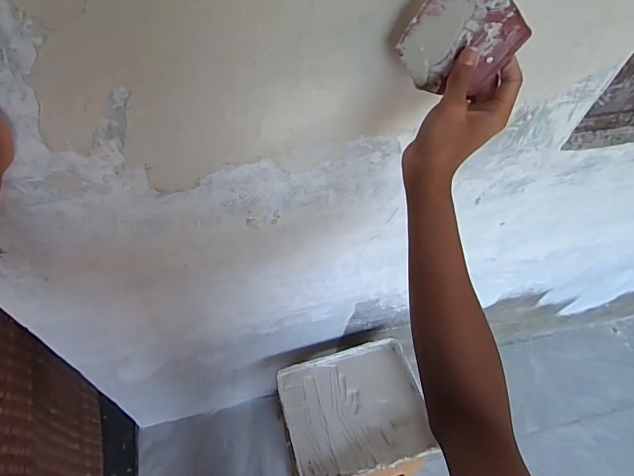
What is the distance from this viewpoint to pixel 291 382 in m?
1.09

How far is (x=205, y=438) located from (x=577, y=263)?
1250 mm

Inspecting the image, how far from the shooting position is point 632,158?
73.2 cm

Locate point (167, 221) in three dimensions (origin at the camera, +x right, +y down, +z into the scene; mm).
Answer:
(-216, -24, 531)

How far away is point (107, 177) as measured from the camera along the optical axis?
0.43 metres

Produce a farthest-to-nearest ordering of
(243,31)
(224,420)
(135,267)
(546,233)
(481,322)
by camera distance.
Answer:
(224,420), (546,233), (135,267), (481,322), (243,31)

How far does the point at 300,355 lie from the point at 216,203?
30.86 inches

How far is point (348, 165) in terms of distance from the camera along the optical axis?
0.54 meters

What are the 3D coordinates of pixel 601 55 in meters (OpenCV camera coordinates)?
(0.347, -0.229, 0.511)

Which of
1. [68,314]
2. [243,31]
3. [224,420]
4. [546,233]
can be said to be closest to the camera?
[243,31]

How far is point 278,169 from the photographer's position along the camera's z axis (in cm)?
51.1

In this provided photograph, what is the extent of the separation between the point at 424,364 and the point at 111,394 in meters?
0.96

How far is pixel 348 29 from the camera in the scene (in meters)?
0.37

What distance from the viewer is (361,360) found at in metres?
1.12

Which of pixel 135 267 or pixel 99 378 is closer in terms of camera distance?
pixel 135 267

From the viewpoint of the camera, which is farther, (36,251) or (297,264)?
(297,264)

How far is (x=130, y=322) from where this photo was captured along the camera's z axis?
2.573ft

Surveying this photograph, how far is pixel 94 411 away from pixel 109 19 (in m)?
1.40

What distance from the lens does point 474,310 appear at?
0.42m

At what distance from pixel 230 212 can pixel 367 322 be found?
0.66 meters

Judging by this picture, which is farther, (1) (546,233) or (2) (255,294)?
(1) (546,233)

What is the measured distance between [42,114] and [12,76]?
0.05 meters

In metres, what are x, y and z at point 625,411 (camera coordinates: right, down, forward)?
(1.053, 0.588, 1.573)
